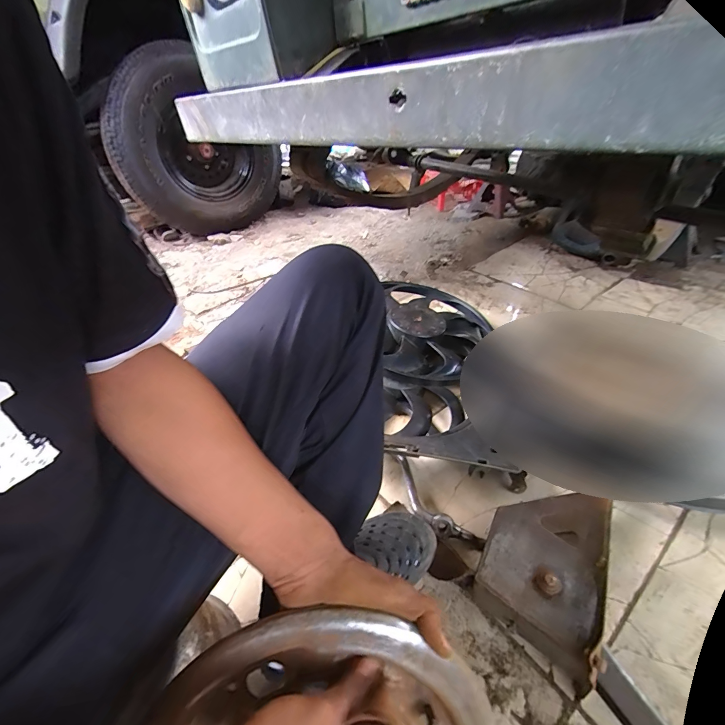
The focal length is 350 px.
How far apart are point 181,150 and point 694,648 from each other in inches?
75.11

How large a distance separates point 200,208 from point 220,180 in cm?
15.6

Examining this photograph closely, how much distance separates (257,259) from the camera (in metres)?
1.446

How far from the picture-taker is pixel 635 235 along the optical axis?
1.574ft

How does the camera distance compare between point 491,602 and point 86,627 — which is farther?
point 491,602

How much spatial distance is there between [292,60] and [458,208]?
3.531ft

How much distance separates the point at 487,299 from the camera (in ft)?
3.396

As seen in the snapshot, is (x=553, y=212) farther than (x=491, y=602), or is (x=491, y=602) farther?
(x=553, y=212)

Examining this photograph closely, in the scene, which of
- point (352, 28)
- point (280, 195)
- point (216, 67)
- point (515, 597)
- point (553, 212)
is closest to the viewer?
point (515, 597)

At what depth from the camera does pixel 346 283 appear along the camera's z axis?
385 mm

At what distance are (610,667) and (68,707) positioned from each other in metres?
0.473

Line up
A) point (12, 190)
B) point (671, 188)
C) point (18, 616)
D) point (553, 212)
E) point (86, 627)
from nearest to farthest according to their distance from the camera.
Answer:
point (12, 190) → point (18, 616) → point (86, 627) → point (671, 188) → point (553, 212)

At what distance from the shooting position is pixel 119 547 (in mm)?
271

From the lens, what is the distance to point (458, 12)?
0.597 m

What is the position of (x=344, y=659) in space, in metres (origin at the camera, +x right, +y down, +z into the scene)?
(-0.015, 0.242, 0.286)

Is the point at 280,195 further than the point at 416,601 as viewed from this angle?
Yes

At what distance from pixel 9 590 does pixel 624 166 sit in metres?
0.713

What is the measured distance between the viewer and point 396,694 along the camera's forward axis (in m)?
0.290

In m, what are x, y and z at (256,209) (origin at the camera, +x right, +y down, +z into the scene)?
(-0.504, -0.725, 1.662)

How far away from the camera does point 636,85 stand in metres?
0.314

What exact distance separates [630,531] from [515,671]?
0.852ft

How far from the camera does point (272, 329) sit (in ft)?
1.193

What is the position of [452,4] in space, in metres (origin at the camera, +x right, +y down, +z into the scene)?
(0.152, -0.604, 0.593)
